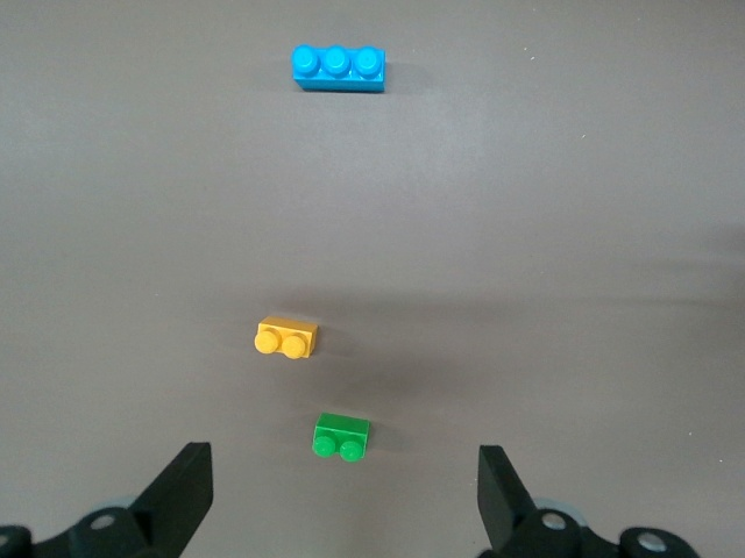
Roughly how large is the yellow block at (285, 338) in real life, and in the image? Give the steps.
Real span ~ 6.5 cm
Edge pixels: (257, 333), (314, 343)
Span in the image = sqrt((314 - 257)**2 + (343 - 333)**2) = 58 px
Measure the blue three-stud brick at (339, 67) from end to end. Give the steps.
Real span ~ 9.3 cm
Edge pixels: (292, 66), (384, 69)
Span in the image = sqrt((384 - 292)**2 + (69 - 66)**2) = 92 px
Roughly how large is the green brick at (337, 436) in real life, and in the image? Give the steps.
Real span ~ 6.0 cm
Edge pixels: (315, 433), (365, 442)
Span in the image = sqrt((365 - 315)**2 + (442 - 433)**2) = 51 px
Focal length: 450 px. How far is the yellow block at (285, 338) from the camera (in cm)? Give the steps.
Distance = focal length * real span / span in the image = 450 * 6.5 / 58 = 50.4 cm
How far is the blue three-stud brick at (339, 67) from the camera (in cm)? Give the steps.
Distance = focal length * real span / span in the image = 450 * 9.3 / 92 = 45.5 cm
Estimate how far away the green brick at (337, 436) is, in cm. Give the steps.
Distance = focal length * real span / span in the image = 450 * 6.0 / 51 = 52.9 cm
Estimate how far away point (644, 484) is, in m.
0.565
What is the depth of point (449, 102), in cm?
49.9
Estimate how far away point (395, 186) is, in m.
0.517
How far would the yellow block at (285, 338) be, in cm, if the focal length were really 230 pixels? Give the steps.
Distance = focal length * real span / span in the image = 230 * 6.5 / 58 = 25.8 cm
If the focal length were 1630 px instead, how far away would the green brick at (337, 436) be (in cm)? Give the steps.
Distance = focal length * real span / span in the image = 1630 * 6.0 / 51 = 191.8 cm
